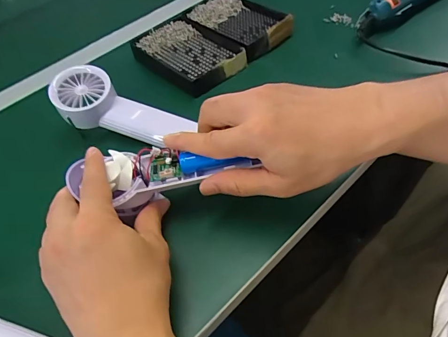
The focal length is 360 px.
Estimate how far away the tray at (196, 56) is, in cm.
47.5
